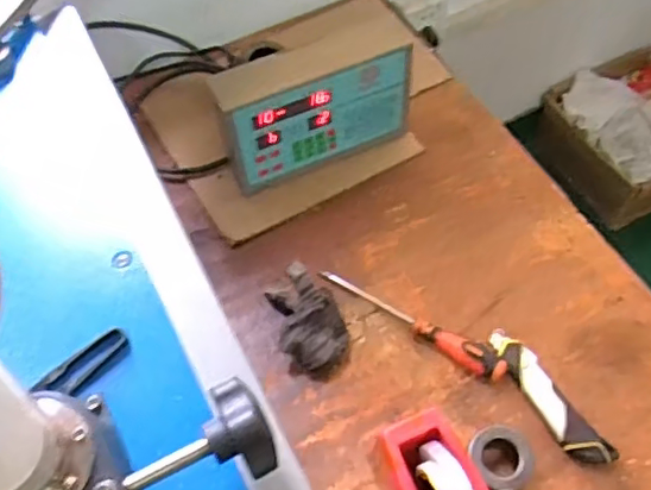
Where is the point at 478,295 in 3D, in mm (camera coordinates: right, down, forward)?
(169, 56, 768)

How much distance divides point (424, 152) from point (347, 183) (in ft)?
0.353

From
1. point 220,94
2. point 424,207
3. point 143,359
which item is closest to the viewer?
point 143,359

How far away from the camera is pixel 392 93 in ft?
2.651

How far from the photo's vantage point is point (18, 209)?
1.854ft

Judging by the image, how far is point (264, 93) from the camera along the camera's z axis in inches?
28.99

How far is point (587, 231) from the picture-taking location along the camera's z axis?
812 mm

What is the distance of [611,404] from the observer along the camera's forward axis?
0.703 meters

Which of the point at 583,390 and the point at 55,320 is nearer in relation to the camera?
the point at 55,320

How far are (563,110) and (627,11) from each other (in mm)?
264

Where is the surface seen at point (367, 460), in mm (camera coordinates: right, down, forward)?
(41, 211, 679)

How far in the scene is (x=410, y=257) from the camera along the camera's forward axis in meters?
0.796

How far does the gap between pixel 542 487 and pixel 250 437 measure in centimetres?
36.0

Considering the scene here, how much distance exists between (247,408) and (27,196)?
0.279m

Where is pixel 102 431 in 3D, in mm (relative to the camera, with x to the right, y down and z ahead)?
(-154, 129, 480)

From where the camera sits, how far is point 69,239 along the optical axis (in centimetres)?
55.8

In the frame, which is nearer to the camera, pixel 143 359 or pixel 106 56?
pixel 143 359

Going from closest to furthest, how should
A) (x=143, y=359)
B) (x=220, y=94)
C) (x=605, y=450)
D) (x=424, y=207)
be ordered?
(x=143, y=359) → (x=605, y=450) → (x=220, y=94) → (x=424, y=207)

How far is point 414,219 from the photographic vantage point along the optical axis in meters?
0.825

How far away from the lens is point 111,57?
2.750 feet

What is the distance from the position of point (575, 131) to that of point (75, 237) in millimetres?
1185

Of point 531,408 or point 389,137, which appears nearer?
point 531,408

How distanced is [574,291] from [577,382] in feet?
0.343
